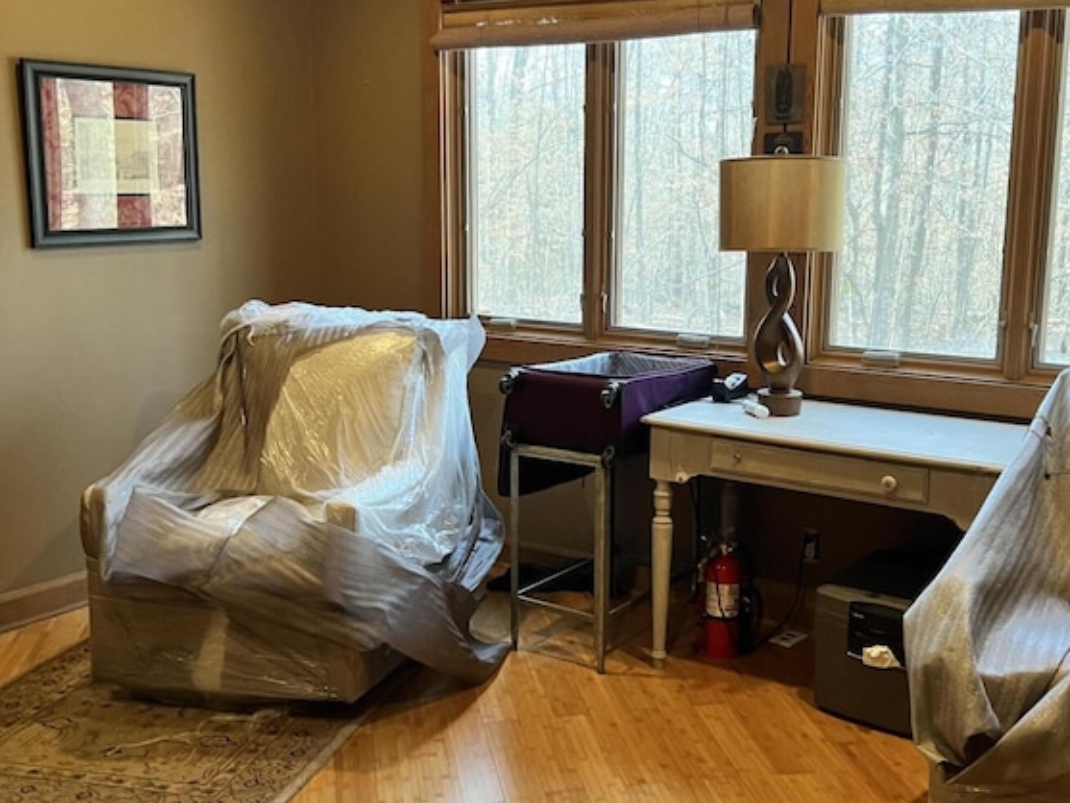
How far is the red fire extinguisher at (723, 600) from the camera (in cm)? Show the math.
Endpoints: (723, 541), (723, 660)
True size: about 36.2 cm
Size in the image = 660 - 541 = 119 px
Focal length: about 1210 px
Distance = focal length * true size / size in the image = 1210 * 36.2 / 119 = 368.1 cm
